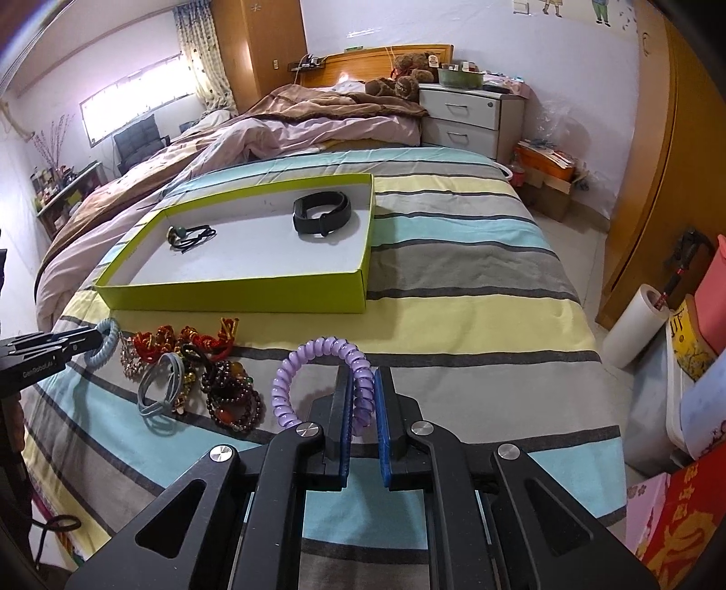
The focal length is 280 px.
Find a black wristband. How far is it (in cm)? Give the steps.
Location: (334, 220)
Edges: (293, 213), (350, 213)
Span in pixels = 350 - 293 = 57 px
Physical span ~ 5.1 cm
Depth = focal length * physical span / span in pixels = 280 * 5.1 / 57 = 25.1 cm
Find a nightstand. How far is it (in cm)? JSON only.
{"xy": [480, 121], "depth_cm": 91.0}
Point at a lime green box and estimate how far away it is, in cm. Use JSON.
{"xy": [255, 265], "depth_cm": 22.1}
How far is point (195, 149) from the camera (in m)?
1.043
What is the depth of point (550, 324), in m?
0.152
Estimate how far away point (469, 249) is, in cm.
20.6
